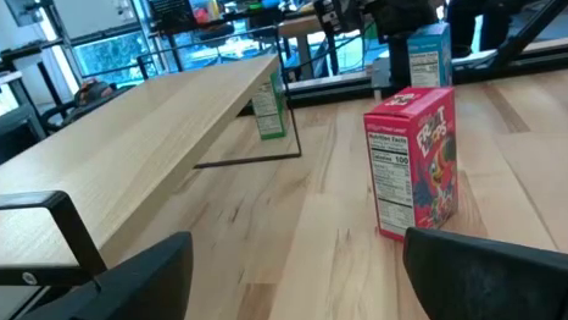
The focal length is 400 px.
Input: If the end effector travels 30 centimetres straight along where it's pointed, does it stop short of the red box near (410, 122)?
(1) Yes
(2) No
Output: 2
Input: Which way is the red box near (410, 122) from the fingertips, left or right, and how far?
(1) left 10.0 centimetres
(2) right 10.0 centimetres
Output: 2
